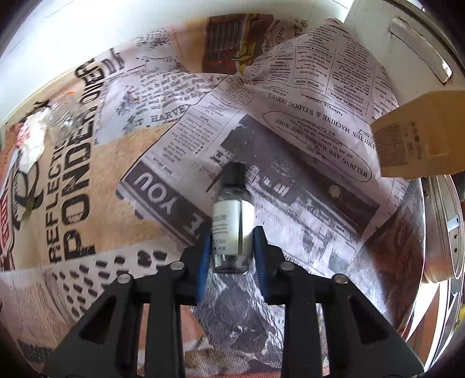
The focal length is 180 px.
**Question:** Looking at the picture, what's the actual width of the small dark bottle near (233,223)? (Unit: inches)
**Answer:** 1.0 inches.

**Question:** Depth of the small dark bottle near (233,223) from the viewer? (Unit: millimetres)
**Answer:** 104 millimetres.

